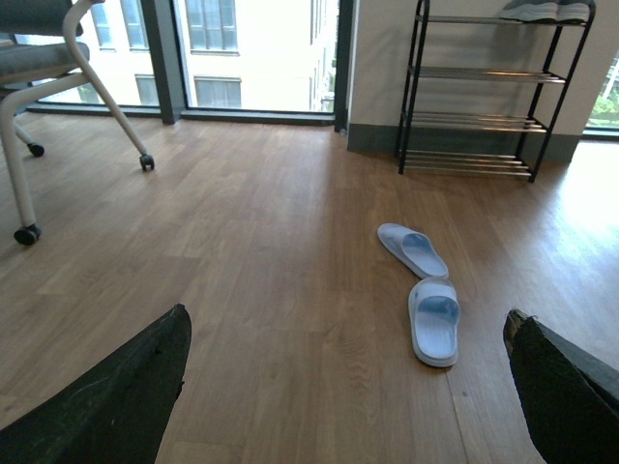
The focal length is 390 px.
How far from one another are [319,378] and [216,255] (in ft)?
1.480

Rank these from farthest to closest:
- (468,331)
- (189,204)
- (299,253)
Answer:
(189,204), (299,253), (468,331)

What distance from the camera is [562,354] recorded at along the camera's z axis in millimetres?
78

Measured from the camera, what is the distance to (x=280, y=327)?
2.579 ft

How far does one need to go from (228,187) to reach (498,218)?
2.890ft

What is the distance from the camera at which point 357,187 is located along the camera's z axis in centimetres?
134.6

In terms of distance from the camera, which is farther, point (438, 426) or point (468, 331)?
point (468, 331)

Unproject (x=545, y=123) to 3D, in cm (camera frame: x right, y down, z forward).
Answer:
(91.5, -43.9, 147.8)

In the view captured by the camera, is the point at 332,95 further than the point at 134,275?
Yes

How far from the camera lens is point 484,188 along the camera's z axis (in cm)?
134.2

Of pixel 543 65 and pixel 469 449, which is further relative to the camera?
pixel 543 65

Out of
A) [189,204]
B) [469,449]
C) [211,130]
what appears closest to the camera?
[469,449]

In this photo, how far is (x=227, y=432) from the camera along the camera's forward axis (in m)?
0.603

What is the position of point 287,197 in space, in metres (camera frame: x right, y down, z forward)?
(-0.070, -0.128, 1.271)

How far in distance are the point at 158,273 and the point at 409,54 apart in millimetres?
1150

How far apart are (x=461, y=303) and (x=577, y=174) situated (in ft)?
3.218

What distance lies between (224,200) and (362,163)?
0.581 metres

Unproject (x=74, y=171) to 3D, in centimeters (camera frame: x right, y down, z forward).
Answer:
(-89.3, -24.8, 145.9)

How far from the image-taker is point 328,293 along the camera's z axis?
87.7 cm

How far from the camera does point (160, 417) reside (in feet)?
0.276

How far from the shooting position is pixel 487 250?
102.8cm

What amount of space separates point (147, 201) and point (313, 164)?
2.059 feet

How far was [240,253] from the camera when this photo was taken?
100.3 cm
